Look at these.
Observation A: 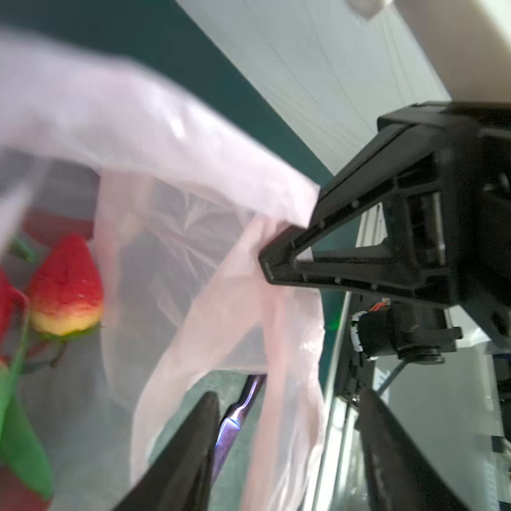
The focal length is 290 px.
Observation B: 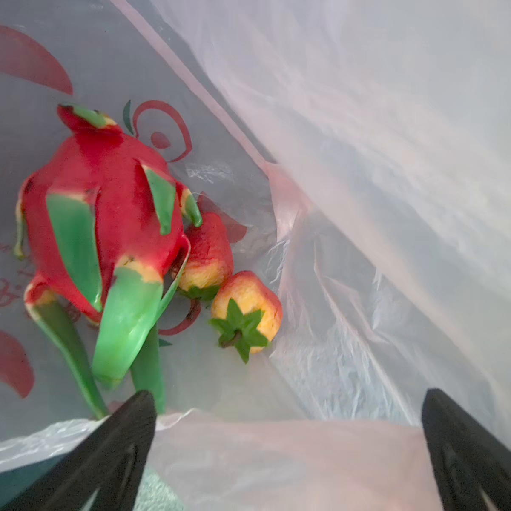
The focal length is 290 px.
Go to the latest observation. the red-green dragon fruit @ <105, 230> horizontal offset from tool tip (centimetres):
10.1 to the left
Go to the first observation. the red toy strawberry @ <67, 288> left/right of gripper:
left
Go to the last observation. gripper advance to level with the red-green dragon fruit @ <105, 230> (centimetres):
8.7
